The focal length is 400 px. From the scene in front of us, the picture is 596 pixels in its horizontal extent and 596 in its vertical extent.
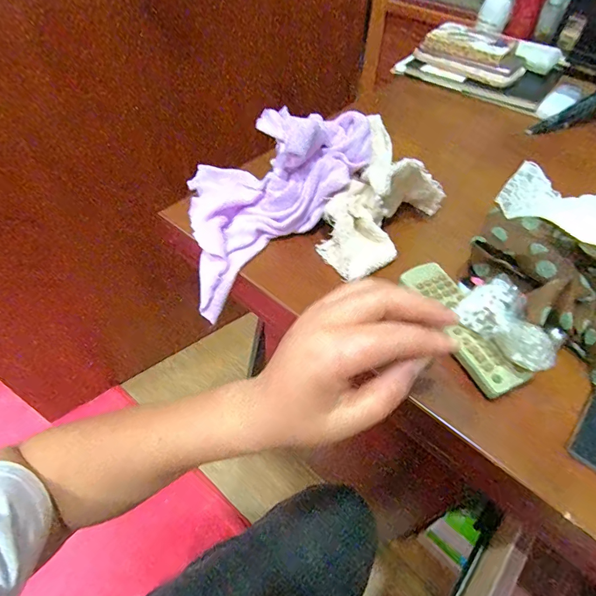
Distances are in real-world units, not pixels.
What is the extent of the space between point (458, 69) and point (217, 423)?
0.617 m

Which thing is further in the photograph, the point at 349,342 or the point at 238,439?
the point at 238,439

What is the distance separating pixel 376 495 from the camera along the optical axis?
871mm

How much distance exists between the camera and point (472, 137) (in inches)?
24.12

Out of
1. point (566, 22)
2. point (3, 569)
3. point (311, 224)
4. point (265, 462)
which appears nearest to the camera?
point (3, 569)

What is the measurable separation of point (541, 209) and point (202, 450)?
0.403 meters

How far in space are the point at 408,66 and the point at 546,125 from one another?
9.32 inches

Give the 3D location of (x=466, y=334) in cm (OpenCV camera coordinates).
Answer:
(13.0, 2.8, 30.6)

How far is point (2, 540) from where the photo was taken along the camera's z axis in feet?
0.750

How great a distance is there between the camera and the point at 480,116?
1.955 feet

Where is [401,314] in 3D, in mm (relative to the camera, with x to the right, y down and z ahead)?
(62, 10, 240)

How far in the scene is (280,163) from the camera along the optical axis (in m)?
0.359

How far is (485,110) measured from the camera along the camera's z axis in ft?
1.935

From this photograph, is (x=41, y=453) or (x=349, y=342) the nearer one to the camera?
(x=349, y=342)

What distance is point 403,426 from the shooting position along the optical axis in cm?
89.6

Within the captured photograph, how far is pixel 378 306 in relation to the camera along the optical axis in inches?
9.28

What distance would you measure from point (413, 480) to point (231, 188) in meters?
0.740

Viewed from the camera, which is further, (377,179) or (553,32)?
(553,32)

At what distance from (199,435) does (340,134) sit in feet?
0.975

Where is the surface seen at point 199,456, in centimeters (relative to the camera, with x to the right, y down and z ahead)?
(-6.9, 11.2, 27.9)

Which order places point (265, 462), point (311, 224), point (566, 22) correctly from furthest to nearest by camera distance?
point (265, 462) → point (566, 22) → point (311, 224)

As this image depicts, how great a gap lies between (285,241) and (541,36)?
60.4cm

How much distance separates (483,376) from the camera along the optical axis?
28.8 centimetres
